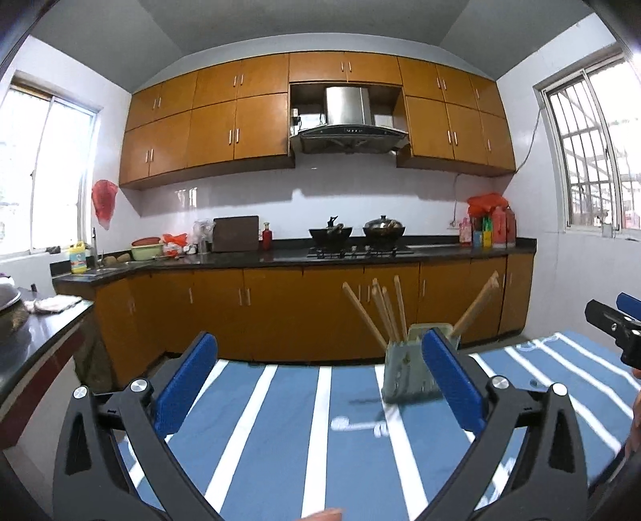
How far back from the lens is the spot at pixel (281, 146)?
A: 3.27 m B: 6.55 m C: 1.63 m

C

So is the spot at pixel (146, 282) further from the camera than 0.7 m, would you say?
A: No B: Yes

B

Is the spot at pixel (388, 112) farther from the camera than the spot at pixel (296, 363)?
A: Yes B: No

A

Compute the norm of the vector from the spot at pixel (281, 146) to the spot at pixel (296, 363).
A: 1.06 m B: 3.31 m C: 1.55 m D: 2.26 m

C

